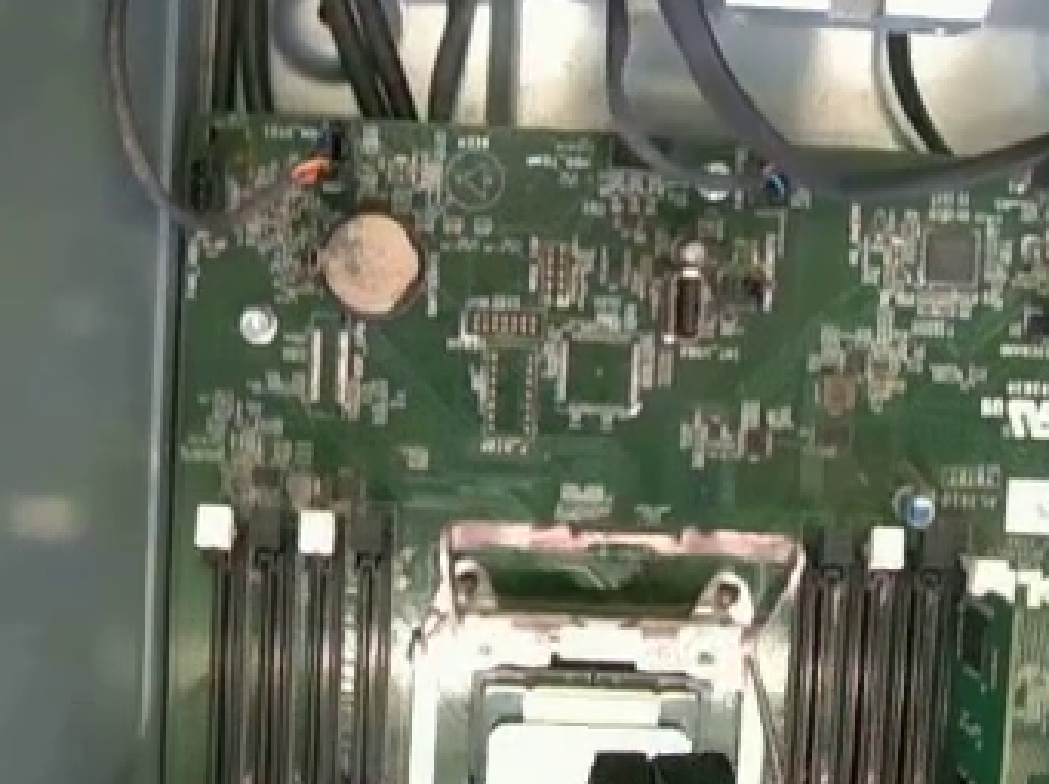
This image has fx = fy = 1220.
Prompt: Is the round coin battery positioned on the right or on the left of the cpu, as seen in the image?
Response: Left

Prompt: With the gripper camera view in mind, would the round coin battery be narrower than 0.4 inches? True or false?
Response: False

